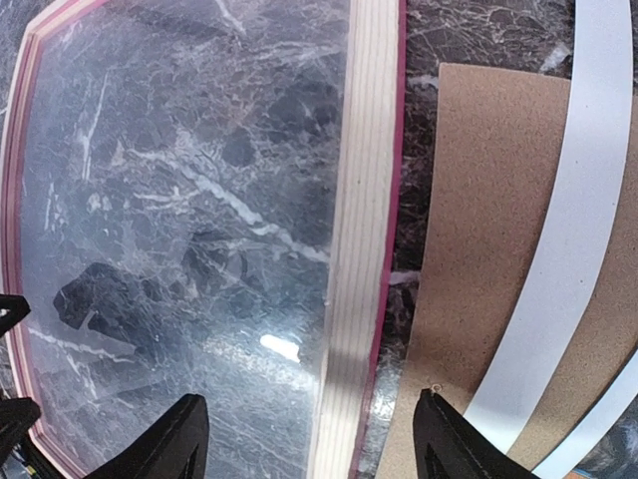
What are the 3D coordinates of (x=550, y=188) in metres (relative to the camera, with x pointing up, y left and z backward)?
(0.017, -0.078, -0.091)

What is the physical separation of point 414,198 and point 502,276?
0.041 m

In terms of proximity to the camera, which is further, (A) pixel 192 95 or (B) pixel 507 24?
(A) pixel 192 95

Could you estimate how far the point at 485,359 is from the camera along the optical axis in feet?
0.336

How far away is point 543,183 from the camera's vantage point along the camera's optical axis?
9.2 centimetres

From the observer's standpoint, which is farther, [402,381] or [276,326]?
[276,326]

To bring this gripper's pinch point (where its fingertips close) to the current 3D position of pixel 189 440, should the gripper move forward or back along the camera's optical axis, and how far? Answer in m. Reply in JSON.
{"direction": "back", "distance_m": 0.018}

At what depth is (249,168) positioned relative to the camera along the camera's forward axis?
0.136 meters

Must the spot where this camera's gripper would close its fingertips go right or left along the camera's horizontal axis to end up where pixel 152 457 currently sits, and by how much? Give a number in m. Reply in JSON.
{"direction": "left", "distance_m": 0.035}

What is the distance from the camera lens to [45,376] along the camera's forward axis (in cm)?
23.6

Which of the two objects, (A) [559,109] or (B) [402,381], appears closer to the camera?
(A) [559,109]

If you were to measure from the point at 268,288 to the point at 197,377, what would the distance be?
2.58 inches

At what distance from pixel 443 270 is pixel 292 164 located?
68 millimetres

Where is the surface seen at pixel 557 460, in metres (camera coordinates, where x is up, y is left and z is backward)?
(-0.086, -0.098, -0.090)

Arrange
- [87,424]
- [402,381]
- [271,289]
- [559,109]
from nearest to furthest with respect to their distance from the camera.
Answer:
[559,109], [402,381], [271,289], [87,424]

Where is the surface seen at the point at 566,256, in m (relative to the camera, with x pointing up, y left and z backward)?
(-0.005, -0.083, -0.089)

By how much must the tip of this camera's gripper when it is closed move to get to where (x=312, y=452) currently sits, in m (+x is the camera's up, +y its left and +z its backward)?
(-0.043, -0.001, -0.039)

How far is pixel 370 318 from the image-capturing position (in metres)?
0.115

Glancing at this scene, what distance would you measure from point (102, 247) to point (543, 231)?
21.7 centimetres

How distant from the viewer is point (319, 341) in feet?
0.425

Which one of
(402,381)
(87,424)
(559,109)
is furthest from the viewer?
(87,424)

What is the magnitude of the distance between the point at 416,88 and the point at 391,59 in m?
0.014

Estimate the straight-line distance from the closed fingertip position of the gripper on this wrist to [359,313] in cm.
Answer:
3.9

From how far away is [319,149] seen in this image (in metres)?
0.125

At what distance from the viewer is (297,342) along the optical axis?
0.436 ft

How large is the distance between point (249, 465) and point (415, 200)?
0.150m

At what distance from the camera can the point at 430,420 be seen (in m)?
0.080
